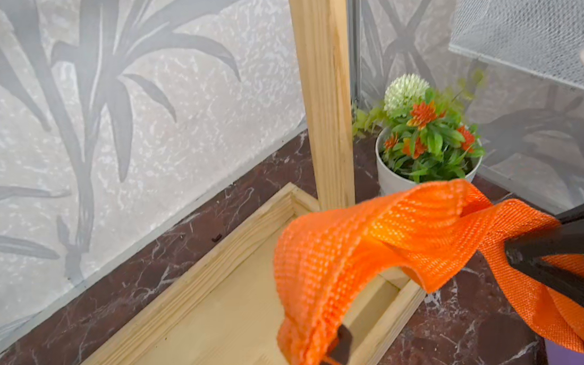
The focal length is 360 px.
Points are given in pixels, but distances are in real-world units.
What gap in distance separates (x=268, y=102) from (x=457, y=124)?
1.204ft

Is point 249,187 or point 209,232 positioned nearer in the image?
point 209,232

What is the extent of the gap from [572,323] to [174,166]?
546mm

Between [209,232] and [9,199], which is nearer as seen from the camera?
[9,199]

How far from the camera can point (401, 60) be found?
0.67m

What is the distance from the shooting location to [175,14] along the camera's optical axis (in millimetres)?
504

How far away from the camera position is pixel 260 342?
0.43 meters

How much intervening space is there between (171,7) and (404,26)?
0.38 m

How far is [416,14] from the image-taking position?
1.975 ft

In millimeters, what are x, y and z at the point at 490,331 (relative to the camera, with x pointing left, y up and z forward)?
(-234, -165, 402)

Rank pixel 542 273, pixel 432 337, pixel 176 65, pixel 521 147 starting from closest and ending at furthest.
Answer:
1. pixel 542 273
2. pixel 432 337
3. pixel 176 65
4. pixel 521 147

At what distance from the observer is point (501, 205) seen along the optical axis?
0.18m

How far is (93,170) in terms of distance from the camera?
0.51 metres

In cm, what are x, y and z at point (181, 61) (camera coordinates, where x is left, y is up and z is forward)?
(15.9, 16.1, 53.6)

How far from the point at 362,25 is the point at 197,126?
0.36 meters

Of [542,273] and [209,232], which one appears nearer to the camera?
[542,273]

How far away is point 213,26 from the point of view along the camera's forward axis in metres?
0.55

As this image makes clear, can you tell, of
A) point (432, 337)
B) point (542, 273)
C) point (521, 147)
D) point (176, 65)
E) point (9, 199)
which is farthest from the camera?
point (521, 147)

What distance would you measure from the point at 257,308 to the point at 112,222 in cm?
27.1

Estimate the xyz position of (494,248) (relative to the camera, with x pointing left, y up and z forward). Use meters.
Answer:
(-0.117, -0.036, 0.200)

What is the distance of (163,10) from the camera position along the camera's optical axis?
0.49m

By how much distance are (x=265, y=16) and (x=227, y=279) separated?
15.53 inches

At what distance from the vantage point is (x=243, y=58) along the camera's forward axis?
604 millimetres
